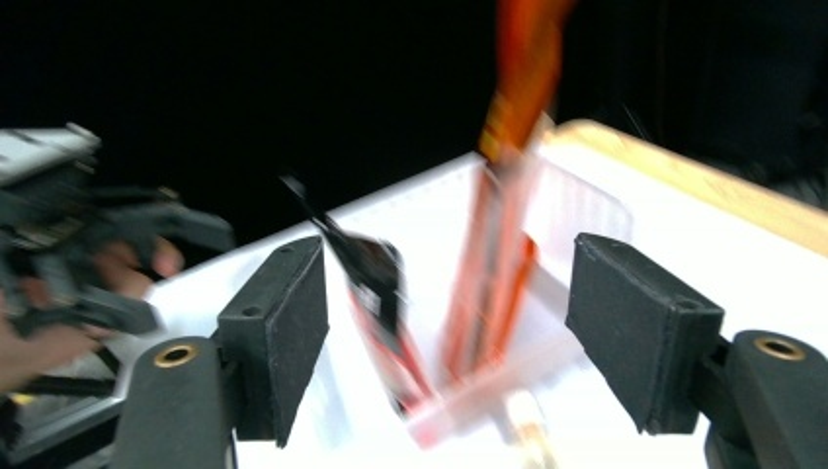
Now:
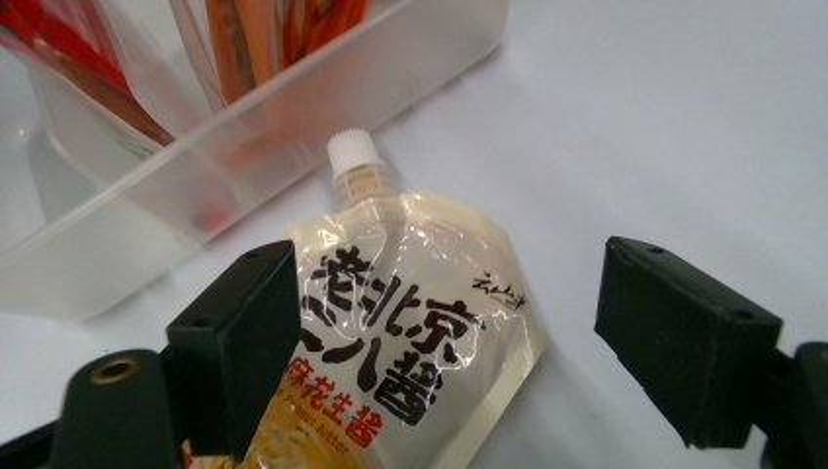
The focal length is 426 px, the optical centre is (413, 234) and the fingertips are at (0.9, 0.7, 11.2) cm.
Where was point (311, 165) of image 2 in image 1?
[489, 406]
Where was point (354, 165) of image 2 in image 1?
[524, 420]
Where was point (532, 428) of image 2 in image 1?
out of view
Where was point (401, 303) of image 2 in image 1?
out of view
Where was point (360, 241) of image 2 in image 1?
out of view
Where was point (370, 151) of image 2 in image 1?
[534, 409]
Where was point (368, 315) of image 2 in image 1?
out of view
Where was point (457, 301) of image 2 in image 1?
out of view
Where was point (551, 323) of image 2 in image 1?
out of view
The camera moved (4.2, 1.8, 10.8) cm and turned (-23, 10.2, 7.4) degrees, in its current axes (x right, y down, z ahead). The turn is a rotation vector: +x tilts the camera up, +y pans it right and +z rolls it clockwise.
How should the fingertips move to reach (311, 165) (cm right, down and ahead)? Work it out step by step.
Match in image 1: (489, 406)
Lens distortion: small
Without the rotation = (489, 406) rotated by (23, -10.2, -7.4) degrees = (418, 220)
Disparity in x = 418 − 311 = 107 px
Pixels from centre = 418 − 413 = 5 px
Depth = (focal length × move right − pixels from centre × move ahead) ÷ disparity = (426 × 4.2 − 5 × 10.8) ÷ 107 = (1789.2 − 54) ÷ 107 = 1735.2 ÷ 107 = 16.2 cm
Right of the camera = (x − centre x) × depth ÷ focal length = (311 − 413) × 16.2 ÷ 426 = -3.9 cm
Down from the camera = (y − centre y) × depth ÷ focal length = (165 − 234) × 16.2 ÷ 426 = -2.6 cm
Offset = (right, down, depth) − fingertips = (-3.9, -2.6, 16.2) − (0.9, 0.7, 11.2) = (-4.8, -3.3, 5.0) cm
If I closed now, would that point be between the fingertips? no
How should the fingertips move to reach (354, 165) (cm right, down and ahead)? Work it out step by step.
Match in image 1: (524, 420)
Lens distortion: small
Without the rotation = (524, 420) rotated by (23, -10.2, -7.4) degrees = (450, 227)
Disparity in x = 450 − 354 = 96 px
Pixels from centre = 450 − 413 = 37 px
Depth = (focal length × move right − pixels from centre × move ahead) ÷ disparity = (426 × 4.2 − 37 × 10.8) ÷ 96 = (1789.2 − 399.6) ÷ 96 = 1389.6 ÷ 96 = 14.5 cm
Right of the camera = (x − centre x) × depth ÷ focal length = (354 − 413) × 14.5 ÷ 426 = -2.0 cm
Down from the camera = (y − centre y) × depth ÷ focal length = (165 − 234) × 14.5 ÷ 426 = -2.3 cm
Offset = (right, down, depth) − fingertips = (-2.0, -2.3, 14.5) − (0.9, 0.7, 11.2) = (-2.9, -3.0, 3.3) cm
If I closed now, would that point be between the fingertips? no
